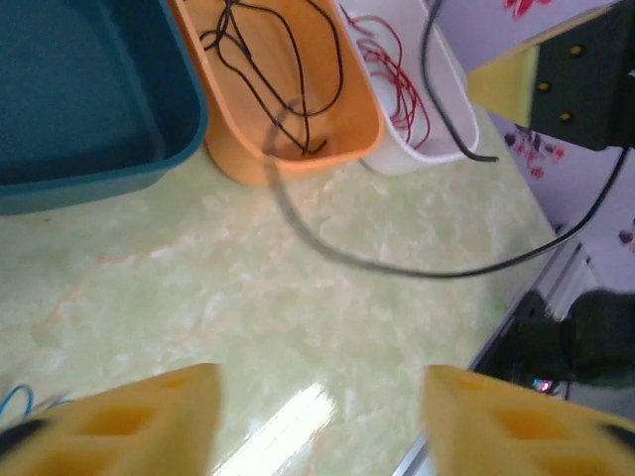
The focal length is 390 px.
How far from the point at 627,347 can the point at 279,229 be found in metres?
0.339

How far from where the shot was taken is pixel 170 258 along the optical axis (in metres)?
0.282

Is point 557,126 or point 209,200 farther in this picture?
point 209,200

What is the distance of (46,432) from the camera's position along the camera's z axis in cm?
6.1

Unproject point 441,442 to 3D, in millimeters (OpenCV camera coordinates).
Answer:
(25, 42, 79)

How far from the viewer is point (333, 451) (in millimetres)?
309

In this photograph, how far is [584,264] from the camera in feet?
2.187

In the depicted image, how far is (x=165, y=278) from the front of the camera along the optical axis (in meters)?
0.277

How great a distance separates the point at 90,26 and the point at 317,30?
0.658ft

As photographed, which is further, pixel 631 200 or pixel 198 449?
pixel 631 200

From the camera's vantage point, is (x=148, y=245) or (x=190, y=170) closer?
(x=148, y=245)

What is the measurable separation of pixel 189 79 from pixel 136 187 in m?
0.081

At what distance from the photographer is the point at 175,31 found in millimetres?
262

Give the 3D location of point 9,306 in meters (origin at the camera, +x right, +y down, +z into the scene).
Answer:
(-0.178, 0.040, 0.223)

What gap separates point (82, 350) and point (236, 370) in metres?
0.102

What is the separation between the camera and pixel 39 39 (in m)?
0.272

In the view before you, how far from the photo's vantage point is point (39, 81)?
0.867 feet
